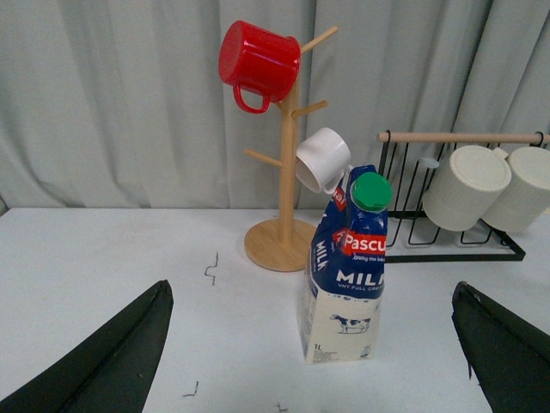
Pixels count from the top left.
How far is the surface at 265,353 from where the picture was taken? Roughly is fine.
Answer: approx. 38 cm
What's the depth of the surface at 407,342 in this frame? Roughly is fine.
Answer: approx. 39 cm
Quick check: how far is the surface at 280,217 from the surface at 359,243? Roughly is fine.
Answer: approx. 25 cm
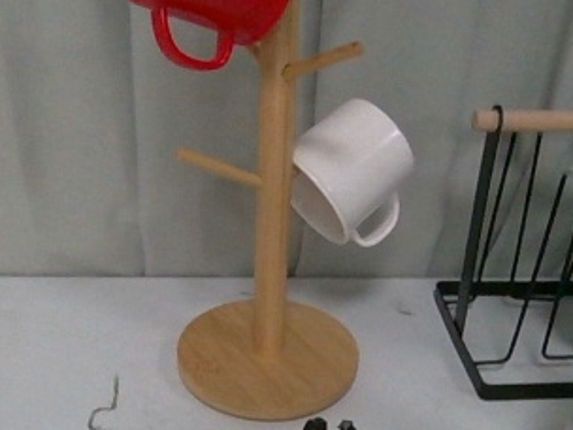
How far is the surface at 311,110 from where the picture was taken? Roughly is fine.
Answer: approx. 53 cm
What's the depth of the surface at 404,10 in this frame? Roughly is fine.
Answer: approx. 49 cm
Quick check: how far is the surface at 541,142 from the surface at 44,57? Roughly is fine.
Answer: approx. 34 cm
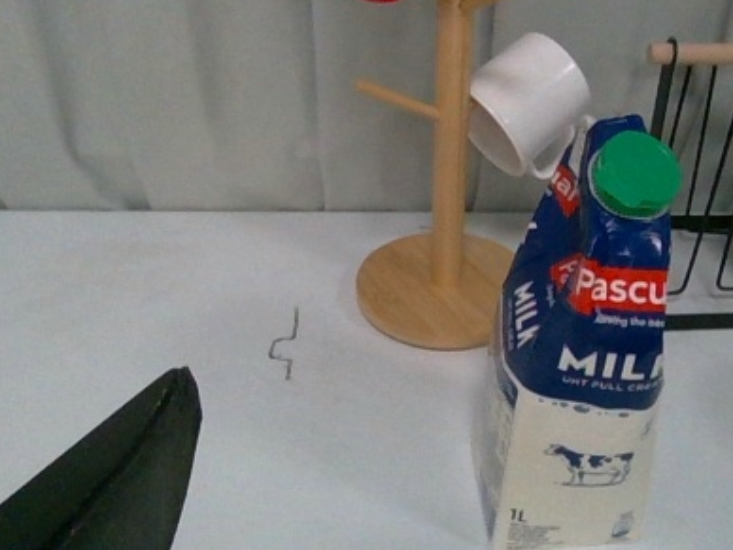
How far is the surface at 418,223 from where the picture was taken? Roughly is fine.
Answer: approx. 62 cm
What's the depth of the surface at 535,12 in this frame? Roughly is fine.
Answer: approx. 49 cm
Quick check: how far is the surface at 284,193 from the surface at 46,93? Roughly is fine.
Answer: approx. 19 cm
